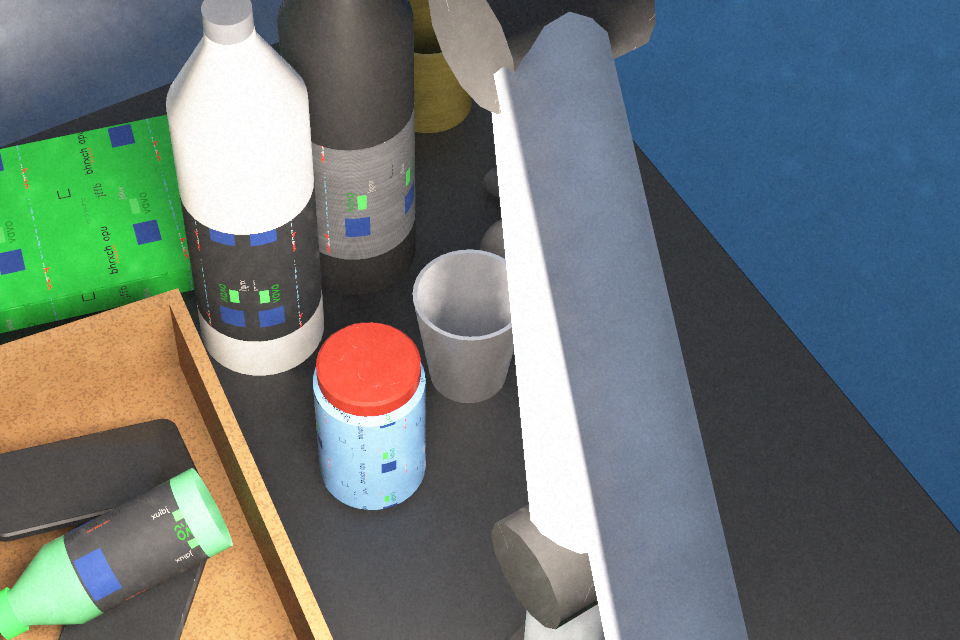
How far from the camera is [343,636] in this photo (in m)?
1.234

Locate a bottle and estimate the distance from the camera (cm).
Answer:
[247, 195], 120.3 cm

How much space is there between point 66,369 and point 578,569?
1.465ft

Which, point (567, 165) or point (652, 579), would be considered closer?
point (652, 579)

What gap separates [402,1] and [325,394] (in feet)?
0.843

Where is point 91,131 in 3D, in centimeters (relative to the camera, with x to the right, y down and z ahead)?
(-29.4, -14.3, 146.0)

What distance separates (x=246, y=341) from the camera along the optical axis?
1.325m

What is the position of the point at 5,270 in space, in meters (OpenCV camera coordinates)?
(-0.339, -0.035, 1.377)

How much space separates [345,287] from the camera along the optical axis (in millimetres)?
1396

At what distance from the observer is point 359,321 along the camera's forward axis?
1387mm

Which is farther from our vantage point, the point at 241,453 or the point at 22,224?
the point at 22,224

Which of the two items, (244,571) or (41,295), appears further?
(41,295)

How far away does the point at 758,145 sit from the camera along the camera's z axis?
8.081ft

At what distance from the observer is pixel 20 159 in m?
1.441

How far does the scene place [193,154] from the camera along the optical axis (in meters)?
1.184

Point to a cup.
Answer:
[467, 310]

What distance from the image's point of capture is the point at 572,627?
1087mm

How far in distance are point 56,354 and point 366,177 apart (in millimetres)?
239

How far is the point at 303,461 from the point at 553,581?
13.23 inches
